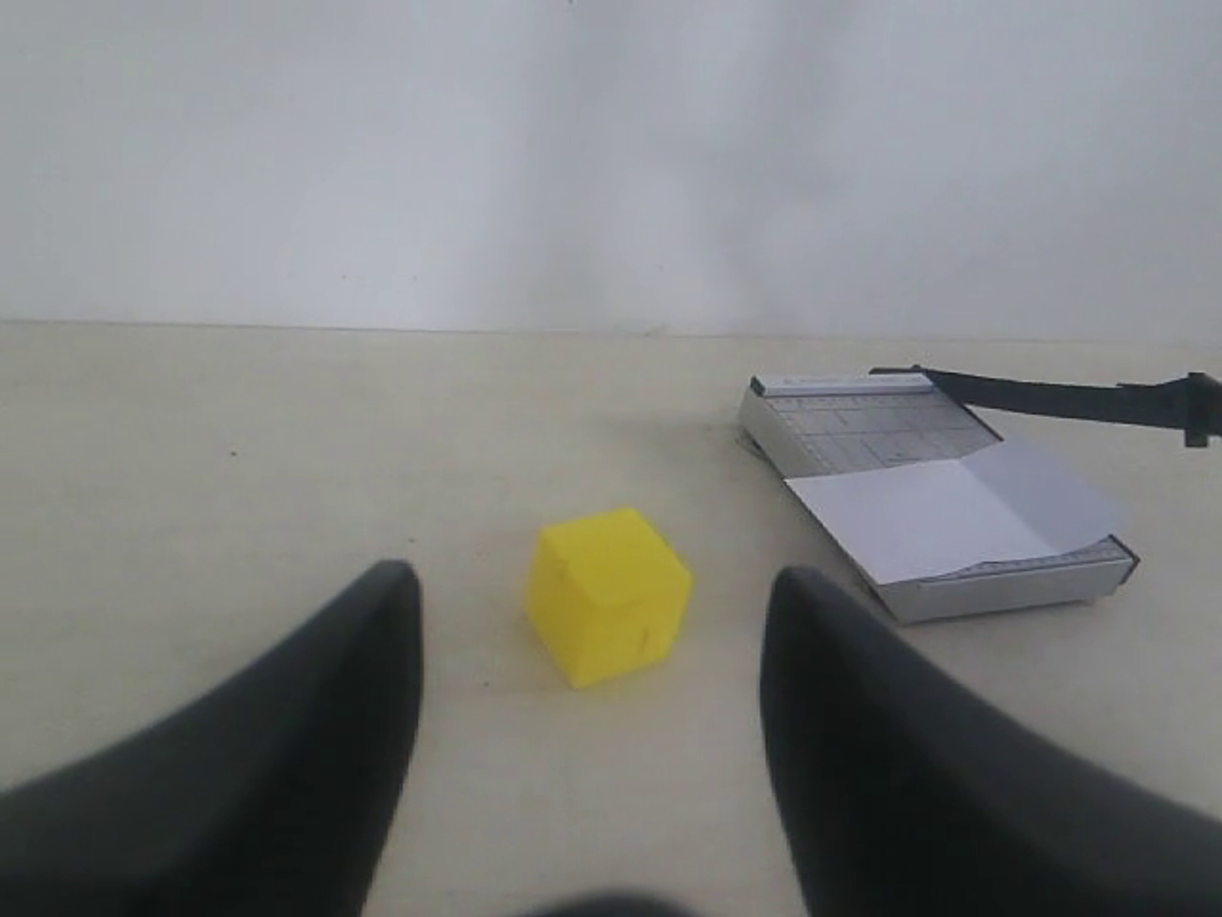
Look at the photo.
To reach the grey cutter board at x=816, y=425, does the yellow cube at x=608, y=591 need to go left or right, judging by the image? right
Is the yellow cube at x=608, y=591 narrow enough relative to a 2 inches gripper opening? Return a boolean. False
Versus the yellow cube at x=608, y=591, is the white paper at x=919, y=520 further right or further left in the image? right
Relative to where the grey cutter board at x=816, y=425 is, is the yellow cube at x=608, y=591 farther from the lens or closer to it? closer
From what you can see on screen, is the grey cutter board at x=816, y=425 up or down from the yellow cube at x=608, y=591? up
